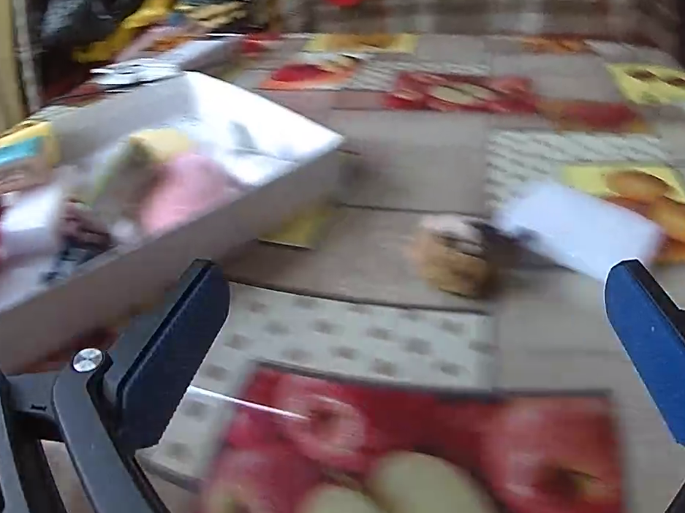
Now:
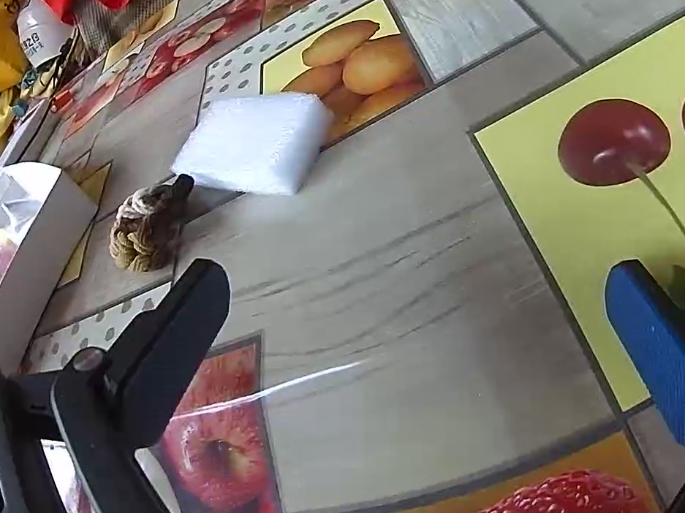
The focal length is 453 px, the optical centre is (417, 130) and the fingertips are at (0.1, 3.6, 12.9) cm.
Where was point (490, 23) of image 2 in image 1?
out of view
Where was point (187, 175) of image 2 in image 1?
[529, 234]
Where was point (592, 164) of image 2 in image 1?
out of view
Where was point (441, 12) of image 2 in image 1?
out of view
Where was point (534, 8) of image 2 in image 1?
out of view
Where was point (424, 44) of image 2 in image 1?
out of view
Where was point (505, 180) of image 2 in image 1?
out of view
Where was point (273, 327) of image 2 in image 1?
[618, 387]
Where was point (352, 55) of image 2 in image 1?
[658, 203]
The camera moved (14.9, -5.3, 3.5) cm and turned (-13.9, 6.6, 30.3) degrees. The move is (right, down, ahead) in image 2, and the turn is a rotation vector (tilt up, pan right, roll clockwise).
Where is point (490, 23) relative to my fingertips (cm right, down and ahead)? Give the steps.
Same point in image 1: out of view, so can't triangulate
Estimated depth ~ 20.8 cm
Right of the camera ~ 3.4 cm
Down from the camera ~ -5.1 cm
From the fingertips = (right, down, depth) - fingertips = (3.4, -5.1, 20.8) - (0.1, 3.6, 12.9) = (3.3, -8.7, 7.9) cm
If I closed now, would that point be between the fingertips? no
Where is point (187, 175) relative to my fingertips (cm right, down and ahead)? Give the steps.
Same point in image 1: (529, 234)
Lens distortion: too large to triangulate
Estimated depth ~ 19.8 cm
Right of the camera ~ -11.1 cm
Down from the camera ~ 2.1 cm
From the fingertips = (right, down, depth) - fingertips = (-11.1, 2.1, 19.8) - (0.1, 3.6, 12.9) = (-11.2, -1.5, 6.9) cm
If I closed now, would that point be between the fingertips? no
